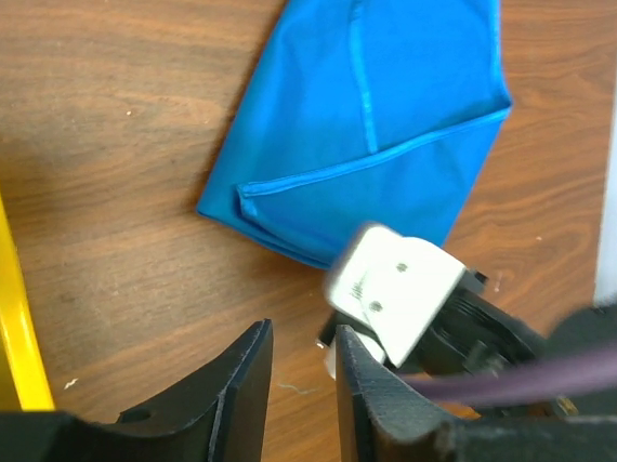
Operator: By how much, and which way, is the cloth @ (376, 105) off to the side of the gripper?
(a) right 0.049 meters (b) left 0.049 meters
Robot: (a)
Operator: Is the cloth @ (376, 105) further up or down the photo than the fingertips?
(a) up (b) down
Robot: (a)
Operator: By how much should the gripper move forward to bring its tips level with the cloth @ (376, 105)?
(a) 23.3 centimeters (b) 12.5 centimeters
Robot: (a)
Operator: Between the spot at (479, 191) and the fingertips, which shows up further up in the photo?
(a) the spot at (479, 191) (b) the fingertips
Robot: (a)
